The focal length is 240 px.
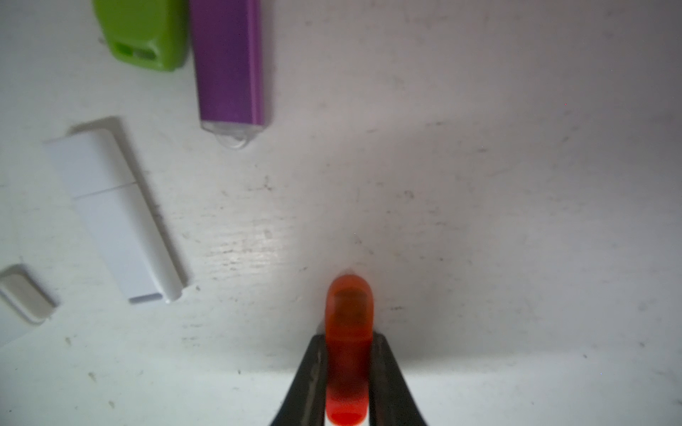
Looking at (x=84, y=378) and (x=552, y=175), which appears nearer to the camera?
(x=552, y=175)

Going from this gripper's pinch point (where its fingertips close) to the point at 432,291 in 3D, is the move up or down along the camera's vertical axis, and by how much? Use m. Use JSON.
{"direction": "up", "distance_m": 0.024}

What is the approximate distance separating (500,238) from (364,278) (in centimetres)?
4.7

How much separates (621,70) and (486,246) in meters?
0.057

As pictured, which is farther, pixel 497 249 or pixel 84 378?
pixel 84 378

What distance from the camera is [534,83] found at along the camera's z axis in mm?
66

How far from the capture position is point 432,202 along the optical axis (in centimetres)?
7.7

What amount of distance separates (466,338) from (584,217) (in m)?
0.056

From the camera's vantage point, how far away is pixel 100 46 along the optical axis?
67 mm

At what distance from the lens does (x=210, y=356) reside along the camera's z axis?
0.327ft

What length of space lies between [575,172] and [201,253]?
0.406 feet

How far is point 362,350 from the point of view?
8.3 cm

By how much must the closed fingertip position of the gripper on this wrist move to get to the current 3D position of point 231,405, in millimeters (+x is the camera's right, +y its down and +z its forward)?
(-50, 30, 12)

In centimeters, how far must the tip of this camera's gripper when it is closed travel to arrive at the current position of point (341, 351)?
1.3

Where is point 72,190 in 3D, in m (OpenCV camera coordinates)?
(-0.079, -0.006, 0.071)

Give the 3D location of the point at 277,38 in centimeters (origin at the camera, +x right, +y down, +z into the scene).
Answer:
(-1.7, -4.4, 6.4)

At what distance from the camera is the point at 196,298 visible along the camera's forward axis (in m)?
0.090

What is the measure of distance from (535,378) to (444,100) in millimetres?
110

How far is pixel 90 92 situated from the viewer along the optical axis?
0.229 feet

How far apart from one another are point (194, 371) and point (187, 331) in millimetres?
20

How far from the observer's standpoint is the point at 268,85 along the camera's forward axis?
6.8 centimetres

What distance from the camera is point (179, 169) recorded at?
2.96 inches

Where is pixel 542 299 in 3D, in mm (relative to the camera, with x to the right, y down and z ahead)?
(74, 29, 87)

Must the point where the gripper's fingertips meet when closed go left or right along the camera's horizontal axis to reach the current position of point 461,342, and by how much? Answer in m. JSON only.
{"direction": "right", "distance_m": 0.047}
